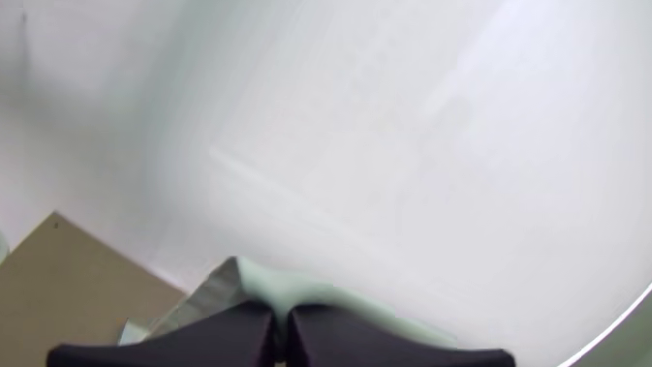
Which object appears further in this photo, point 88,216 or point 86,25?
point 88,216

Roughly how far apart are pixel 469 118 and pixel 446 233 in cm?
19.7

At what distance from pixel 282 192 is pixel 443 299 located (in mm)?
390

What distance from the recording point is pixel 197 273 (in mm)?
544

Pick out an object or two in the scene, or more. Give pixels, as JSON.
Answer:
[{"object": "t-shirt", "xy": [332, 297]}]

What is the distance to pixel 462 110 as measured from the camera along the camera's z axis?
1.447 feet

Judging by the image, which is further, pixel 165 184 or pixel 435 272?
pixel 435 272

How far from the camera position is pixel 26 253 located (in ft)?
1.104

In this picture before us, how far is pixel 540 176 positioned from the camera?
1.619 feet

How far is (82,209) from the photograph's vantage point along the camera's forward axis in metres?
0.469

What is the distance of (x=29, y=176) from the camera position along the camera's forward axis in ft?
1.403

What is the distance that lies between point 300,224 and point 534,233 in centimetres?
44.6

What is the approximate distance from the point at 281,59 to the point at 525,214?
0.482 m

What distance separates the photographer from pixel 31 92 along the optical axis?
1.199 ft

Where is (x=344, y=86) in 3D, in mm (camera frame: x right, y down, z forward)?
(26, -125, 420)

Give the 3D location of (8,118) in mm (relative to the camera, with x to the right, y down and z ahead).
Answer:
(-541, -133, 375)

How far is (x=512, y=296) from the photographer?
62.6 centimetres
